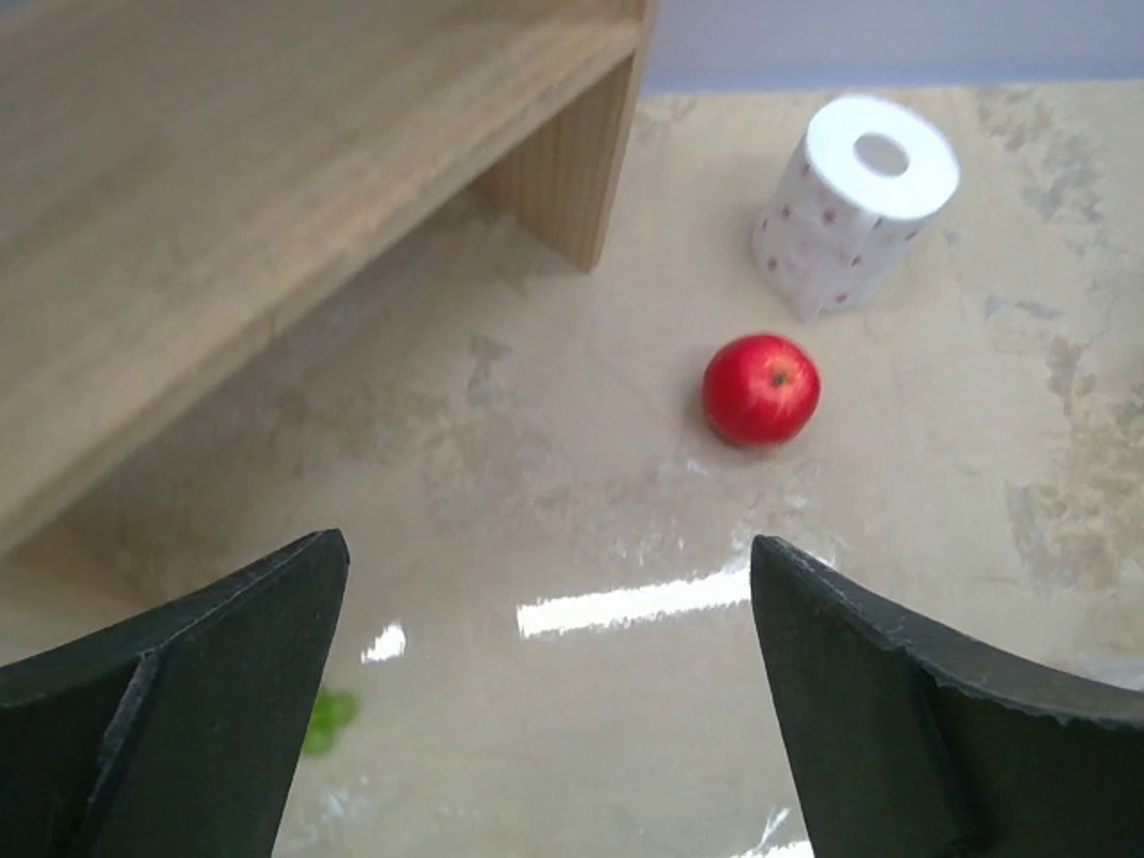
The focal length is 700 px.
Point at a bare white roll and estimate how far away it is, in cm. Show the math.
Pixel: (871, 174)
Endpoints: (790, 160), (905, 251)
Span in pixels = sqrt((905 - 790)**2 + (251 - 160)**2) = 147 px
True span ~ 10.3 cm
Distance = focal length * true span / span in pixels = 700 * 10.3 / 147 = 49.0 cm
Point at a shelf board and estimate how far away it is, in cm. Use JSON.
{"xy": [211, 159], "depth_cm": 28.5}
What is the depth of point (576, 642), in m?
0.437
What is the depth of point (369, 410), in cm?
47.9
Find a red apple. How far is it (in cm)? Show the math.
Pixel: (760, 379)
Endpoints: (703, 390), (819, 390)
Span in pixels = 819 - 703 = 116 px
True span ~ 7.5 cm
Distance = focal length * true span / span in pixels = 700 * 7.5 / 116 = 45.3 cm
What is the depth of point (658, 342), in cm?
52.7
